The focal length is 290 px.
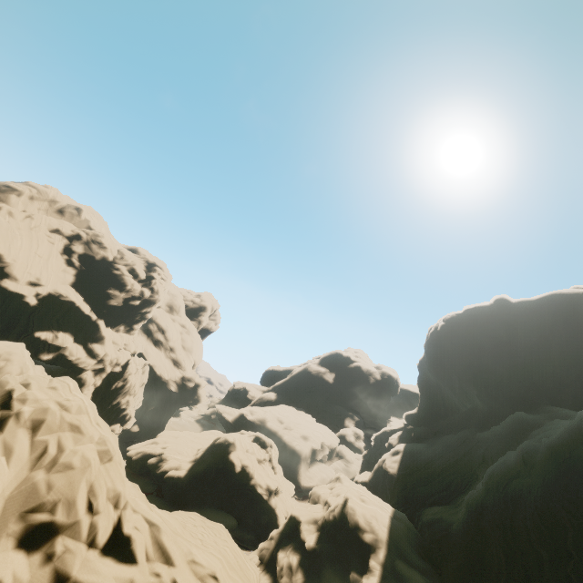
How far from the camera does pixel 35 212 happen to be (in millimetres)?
49531

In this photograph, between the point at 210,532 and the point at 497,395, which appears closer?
the point at 210,532

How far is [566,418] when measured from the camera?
1280 inches

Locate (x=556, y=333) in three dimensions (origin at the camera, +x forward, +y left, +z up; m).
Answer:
(40.59, -36.85, -5.90)

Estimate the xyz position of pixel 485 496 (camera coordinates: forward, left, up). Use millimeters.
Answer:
(27859, -18500, -19632)

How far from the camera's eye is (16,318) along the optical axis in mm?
42219

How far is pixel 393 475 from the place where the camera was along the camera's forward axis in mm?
43281

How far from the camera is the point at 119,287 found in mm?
55500

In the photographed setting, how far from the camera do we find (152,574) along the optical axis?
11133 millimetres

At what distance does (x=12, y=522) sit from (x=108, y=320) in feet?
164

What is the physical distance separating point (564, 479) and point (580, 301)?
2873 cm

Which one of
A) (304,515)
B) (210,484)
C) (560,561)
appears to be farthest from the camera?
(210,484)

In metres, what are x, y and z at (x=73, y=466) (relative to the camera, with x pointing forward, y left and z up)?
(12.22, 9.14, -7.35)

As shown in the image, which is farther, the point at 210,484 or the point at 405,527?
the point at 210,484

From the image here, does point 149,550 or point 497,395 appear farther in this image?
point 497,395

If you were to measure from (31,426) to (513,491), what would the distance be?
34557 mm

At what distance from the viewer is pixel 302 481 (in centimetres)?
6881

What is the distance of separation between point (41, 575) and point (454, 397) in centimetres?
5797

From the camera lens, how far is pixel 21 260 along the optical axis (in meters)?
41.8

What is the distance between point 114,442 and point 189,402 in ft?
224

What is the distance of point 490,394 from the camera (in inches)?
1704

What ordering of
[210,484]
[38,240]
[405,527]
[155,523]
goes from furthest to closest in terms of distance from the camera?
[38,240] > [210,484] > [405,527] > [155,523]

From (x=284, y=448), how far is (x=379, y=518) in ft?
161
